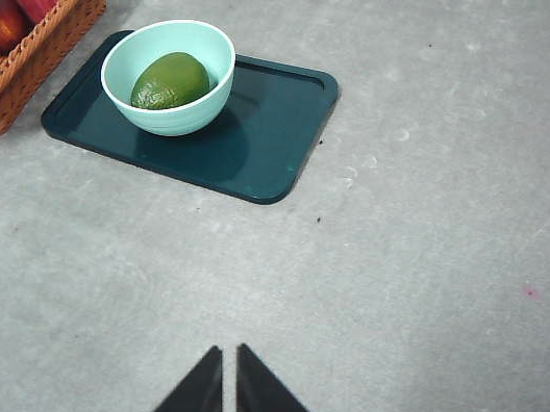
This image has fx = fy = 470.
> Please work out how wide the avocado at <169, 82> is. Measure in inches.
Looks like 2.8 inches.
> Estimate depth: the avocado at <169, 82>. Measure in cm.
I'd say 41.5 centimeters.
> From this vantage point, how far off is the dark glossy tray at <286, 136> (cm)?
I'd say 43.2 centimeters.
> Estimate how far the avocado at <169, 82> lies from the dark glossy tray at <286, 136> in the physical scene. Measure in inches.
About 4.6 inches apart.
